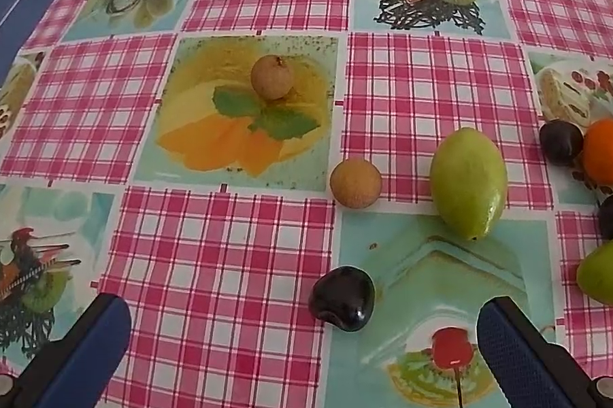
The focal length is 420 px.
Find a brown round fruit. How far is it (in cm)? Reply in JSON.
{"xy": [355, 178], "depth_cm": 19.6}
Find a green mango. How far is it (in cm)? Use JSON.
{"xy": [469, 178], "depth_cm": 17.7}
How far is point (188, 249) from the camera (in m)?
0.207
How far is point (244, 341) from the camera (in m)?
0.182
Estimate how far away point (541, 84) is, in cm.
23.4
